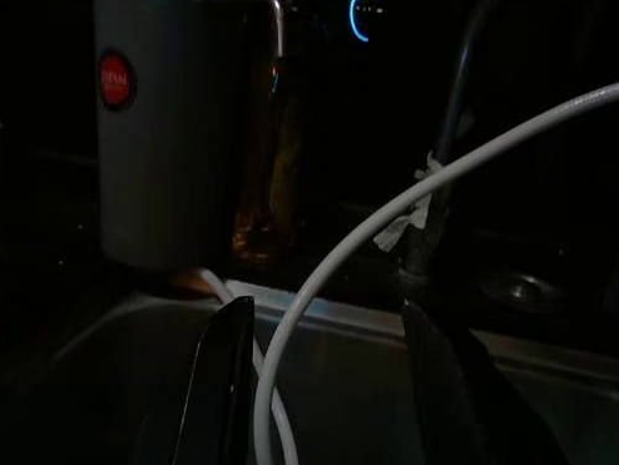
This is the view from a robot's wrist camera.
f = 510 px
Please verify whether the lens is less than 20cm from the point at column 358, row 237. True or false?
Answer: False.
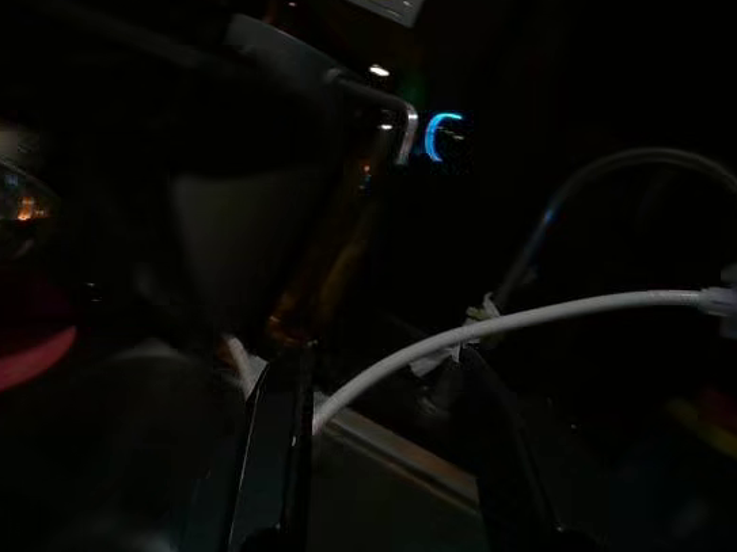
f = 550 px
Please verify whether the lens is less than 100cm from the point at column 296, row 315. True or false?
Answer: True.
